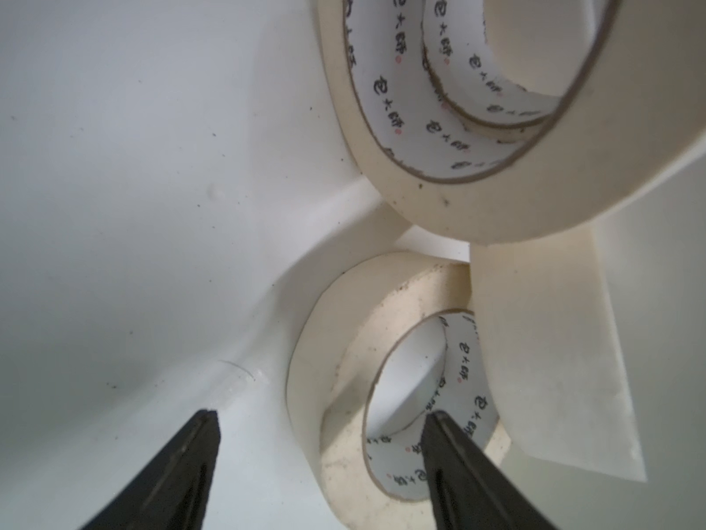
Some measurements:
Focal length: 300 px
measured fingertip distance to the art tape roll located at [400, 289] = 0.05 m
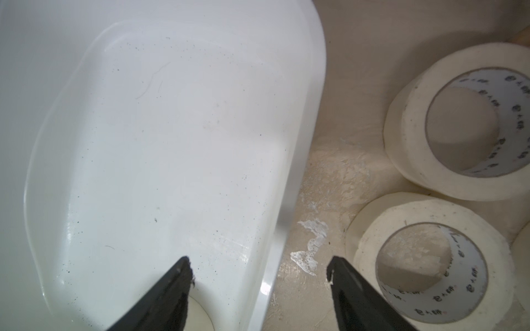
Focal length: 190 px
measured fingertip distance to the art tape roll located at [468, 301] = 0.19 m
